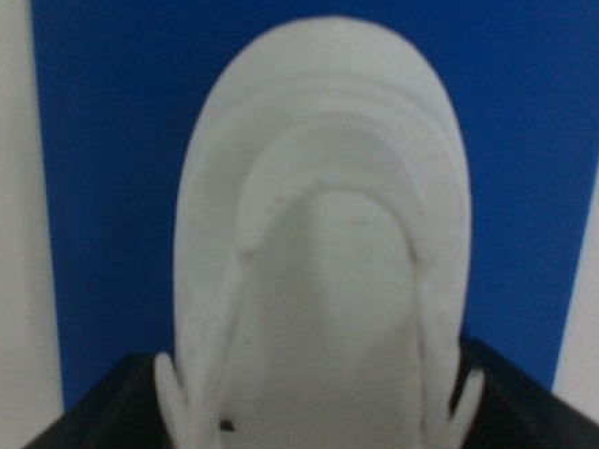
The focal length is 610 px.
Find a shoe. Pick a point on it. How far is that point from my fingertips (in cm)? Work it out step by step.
Where the fingertips would meet: pixel (301, 394), depth ~ 11.9 cm
Shoe: pixel (324, 221), depth ~ 11.9 cm
Forward = object depth - fingertip depth = 11.9 - 11.9 = 0.0 cm
Right of the fingertips ~ 0.5 cm
Down from the fingertips ~ -3.4 cm
Total distance = sqrt(forward**2 + right**2 + down**2) = sqrt(0.0**2 + 0.5**2 + (-3.4)**2) = 3.4 cm
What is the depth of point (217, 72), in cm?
12.4
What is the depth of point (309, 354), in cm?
12.9
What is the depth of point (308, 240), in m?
0.120
